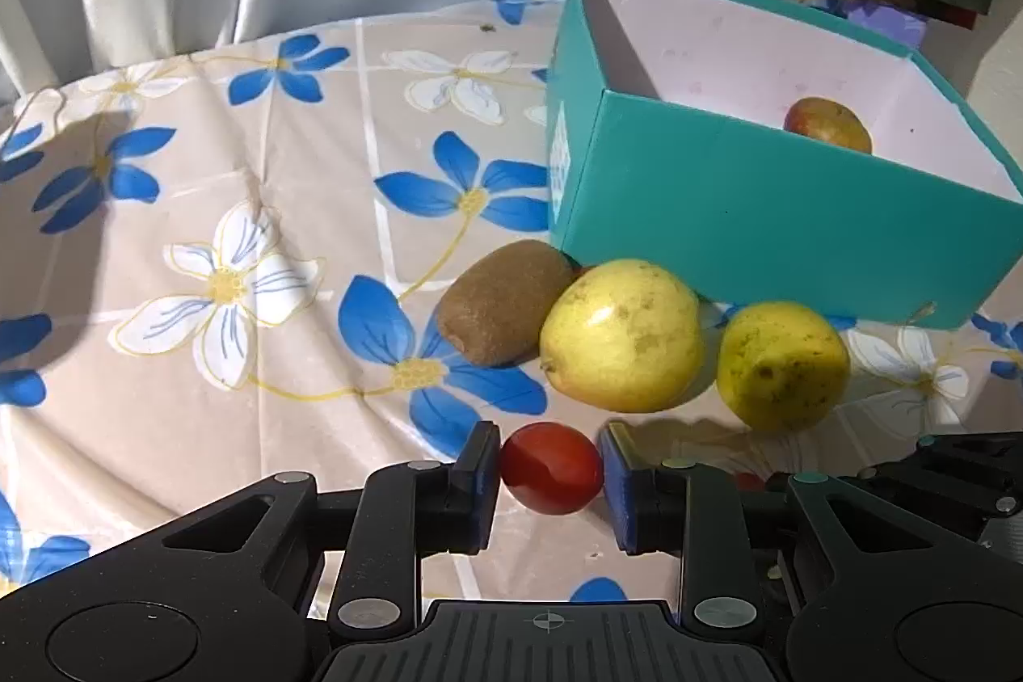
the cherry tomato at (551, 467) depth - 139 millimetres
the teal cardboard box at (676, 77)/the large yellow fruit at (623, 343) farther from lens - the teal cardboard box
the kiwi at (493, 310) camera range - 245 millimetres
the kiwi at (493, 310) aperture needed - 39 millimetres
width (the large yellow fruit at (623, 343)) - 63 millimetres
